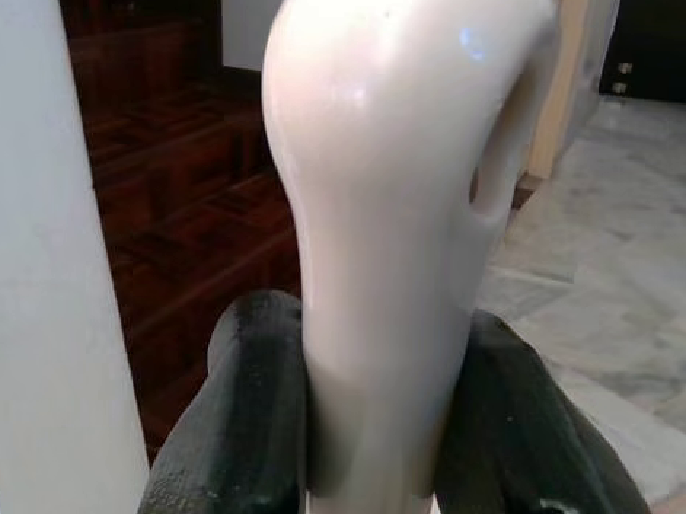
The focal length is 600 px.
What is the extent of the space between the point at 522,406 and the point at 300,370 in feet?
0.085

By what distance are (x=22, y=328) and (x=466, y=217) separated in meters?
0.428

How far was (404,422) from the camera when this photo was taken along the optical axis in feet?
0.237

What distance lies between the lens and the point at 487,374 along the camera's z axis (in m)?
0.071

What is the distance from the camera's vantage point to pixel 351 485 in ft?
0.254

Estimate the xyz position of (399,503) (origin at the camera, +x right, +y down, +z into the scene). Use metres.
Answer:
(0.008, 0.034, 0.081)

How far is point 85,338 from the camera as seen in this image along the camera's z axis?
46.3 centimetres

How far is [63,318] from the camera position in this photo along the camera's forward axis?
439mm

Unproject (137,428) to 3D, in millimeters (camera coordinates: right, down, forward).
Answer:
(-195, 164, 550)

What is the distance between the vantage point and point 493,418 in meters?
0.065

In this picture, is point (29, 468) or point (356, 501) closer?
point (356, 501)

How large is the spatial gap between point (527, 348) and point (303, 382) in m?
0.029

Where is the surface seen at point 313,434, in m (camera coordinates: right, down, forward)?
(-0.004, 0.023, 0.076)

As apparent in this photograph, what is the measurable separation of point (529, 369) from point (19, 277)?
40.9 cm

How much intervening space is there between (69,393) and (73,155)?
0.630ft

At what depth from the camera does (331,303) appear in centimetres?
6.6

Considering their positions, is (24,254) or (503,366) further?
(24,254)

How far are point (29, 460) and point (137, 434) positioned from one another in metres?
0.116

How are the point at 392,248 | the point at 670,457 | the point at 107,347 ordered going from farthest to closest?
1. the point at 670,457
2. the point at 107,347
3. the point at 392,248

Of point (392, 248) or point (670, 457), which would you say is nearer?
point (392, 248)

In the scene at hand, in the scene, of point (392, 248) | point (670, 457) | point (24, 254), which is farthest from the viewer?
point (670, 457)

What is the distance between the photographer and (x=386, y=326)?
0.064 m

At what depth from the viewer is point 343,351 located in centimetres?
6.8
